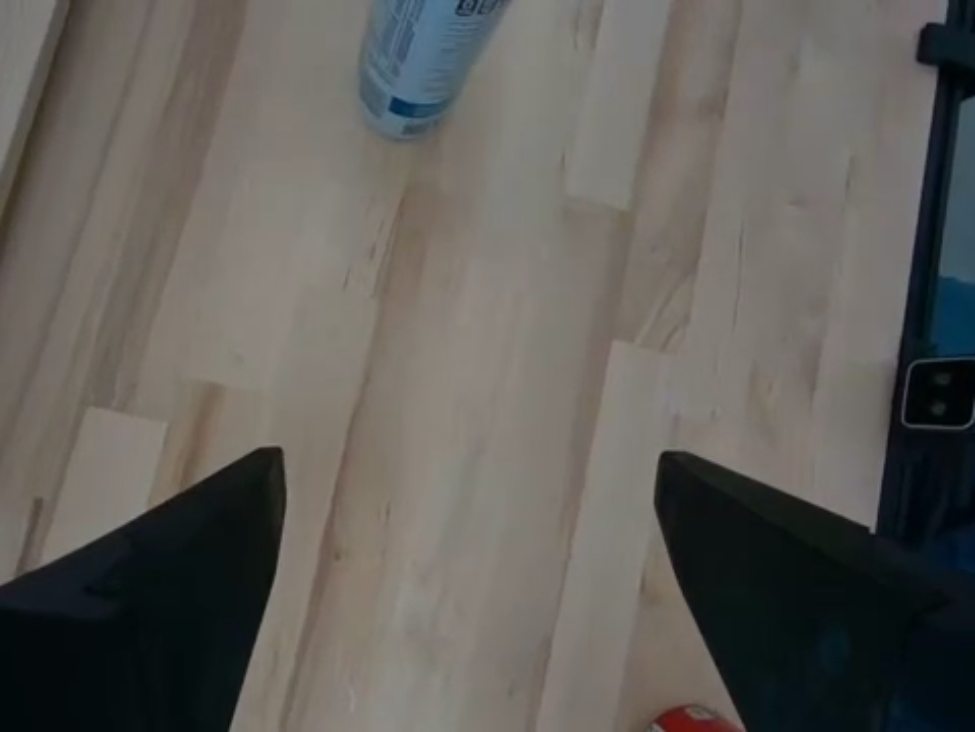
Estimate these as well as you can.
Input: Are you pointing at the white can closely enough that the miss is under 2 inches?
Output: No.
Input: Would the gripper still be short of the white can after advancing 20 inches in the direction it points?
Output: No.
